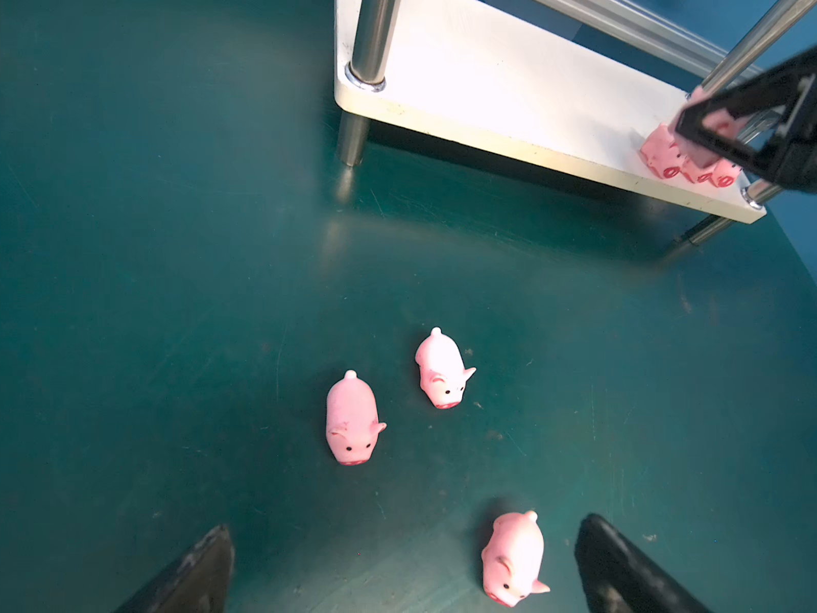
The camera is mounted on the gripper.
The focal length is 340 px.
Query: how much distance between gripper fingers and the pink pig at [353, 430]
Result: Approx. 101mm.
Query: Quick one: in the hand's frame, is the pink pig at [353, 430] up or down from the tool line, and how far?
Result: Down by 42mm.
